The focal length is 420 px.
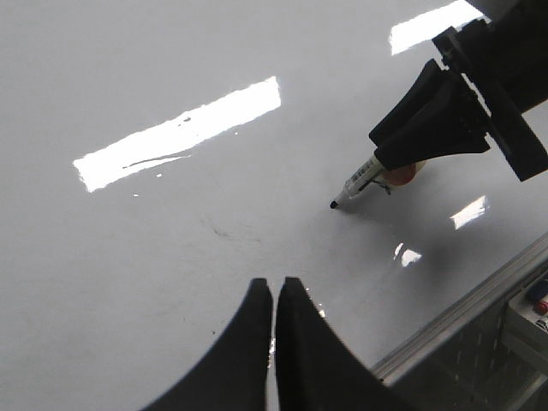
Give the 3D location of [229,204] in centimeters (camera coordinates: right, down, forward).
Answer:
(-3.5, 1.2, 33.2)

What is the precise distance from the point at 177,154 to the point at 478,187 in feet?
0.920

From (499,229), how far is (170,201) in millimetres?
300

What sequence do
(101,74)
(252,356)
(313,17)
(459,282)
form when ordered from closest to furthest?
1. (252,356)
2. (101,74)
3. (459,282)
4. (313,17)

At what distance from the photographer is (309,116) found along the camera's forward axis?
37.9 cm

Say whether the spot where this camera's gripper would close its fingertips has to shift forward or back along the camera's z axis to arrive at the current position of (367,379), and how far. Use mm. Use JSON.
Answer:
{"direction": "back", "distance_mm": 47}

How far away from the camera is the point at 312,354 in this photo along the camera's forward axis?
0.250 feet

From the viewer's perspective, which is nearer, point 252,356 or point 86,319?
point 252,356

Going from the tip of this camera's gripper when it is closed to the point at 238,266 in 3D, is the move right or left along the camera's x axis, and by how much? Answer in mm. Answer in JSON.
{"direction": "left", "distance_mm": 27}

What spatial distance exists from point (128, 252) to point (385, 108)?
0.264 meters

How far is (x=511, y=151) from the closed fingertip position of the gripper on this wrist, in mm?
193

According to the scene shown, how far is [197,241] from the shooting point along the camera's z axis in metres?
0.316

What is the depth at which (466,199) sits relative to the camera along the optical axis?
15.60 inches

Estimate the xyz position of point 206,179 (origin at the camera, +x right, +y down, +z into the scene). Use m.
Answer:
(-0.054, -0.007, 0.334)

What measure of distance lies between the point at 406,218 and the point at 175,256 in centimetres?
20.0

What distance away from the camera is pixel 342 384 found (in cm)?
6.7

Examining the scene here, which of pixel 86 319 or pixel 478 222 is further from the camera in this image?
pixel 478 222

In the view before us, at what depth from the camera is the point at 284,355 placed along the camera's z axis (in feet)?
0.292

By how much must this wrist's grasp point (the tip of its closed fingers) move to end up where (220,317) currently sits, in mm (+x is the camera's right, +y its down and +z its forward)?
(-38, 60, 188)

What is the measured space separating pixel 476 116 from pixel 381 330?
0.177 metres

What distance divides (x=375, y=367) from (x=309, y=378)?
0.934ft

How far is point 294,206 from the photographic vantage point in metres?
0.346

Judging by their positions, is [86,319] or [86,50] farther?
[86,50]

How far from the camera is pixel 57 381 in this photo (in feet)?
0.872

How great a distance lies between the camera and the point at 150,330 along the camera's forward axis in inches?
11.38

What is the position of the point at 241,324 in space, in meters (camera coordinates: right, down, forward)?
(-0.007, 0.028, 0.086)

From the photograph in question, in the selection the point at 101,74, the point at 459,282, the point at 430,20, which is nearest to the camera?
the point at 101,74
